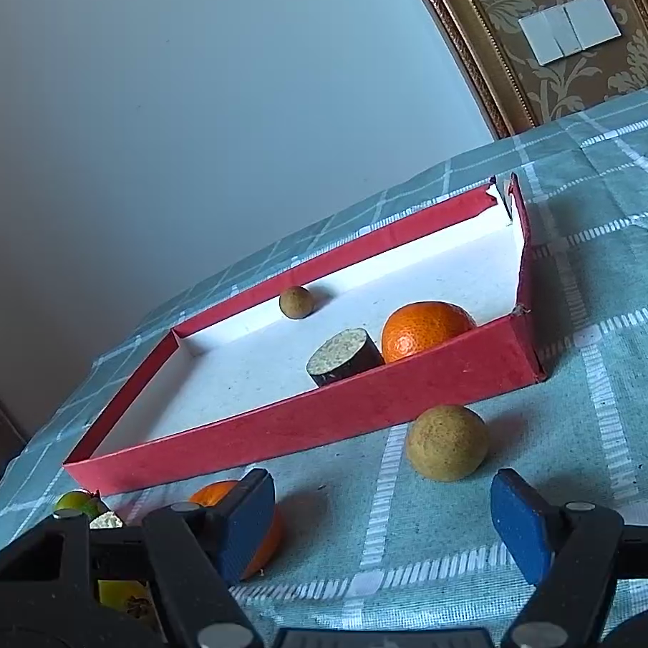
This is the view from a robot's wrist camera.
1. Find the true width of the round tan fruit at (446, 442).
2.9 cm
2. I'm wondering how far the round tan fruit at (446, 442) is from the red cardboard tray at (228, 393).
22.0 cm
